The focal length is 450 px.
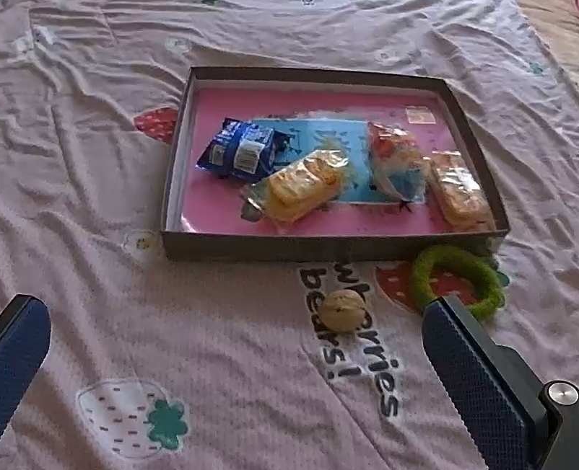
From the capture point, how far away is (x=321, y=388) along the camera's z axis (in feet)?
0.99

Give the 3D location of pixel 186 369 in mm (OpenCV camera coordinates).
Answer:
(-70, 97, 301)

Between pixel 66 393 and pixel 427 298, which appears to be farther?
pixel 427 298

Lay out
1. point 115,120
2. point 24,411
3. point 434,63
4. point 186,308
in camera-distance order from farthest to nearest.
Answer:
point 434,63 → point 115,120 → point 186,308 → point 24,411

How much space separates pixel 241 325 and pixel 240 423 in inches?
3.05

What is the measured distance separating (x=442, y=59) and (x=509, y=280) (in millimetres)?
340

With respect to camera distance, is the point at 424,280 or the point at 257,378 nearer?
the point at 257,378

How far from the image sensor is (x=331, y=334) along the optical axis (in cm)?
33.7

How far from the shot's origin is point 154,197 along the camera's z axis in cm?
39.6

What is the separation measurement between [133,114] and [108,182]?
10.2 cm

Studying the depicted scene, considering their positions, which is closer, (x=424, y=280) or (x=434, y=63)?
(x=424, y=280)

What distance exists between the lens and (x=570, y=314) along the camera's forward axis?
0.34 m

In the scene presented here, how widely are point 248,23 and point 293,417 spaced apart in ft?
1.68

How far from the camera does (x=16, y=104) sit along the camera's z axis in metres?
0.45

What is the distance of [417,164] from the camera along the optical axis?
1.273 ft

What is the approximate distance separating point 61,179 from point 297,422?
30.7cm

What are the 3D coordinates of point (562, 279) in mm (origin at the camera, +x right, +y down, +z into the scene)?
(260, 51, 369)

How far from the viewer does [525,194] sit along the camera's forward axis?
43.6 centimetres

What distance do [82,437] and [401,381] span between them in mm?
223

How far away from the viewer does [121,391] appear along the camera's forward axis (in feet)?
0.93

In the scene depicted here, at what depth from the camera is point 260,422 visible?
0.28 metres

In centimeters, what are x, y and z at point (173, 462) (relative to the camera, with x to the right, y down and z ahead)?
(-7.0, 15.1, 25.8)

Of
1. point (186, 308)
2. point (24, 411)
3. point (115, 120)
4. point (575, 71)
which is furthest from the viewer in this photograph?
point (575, 71)
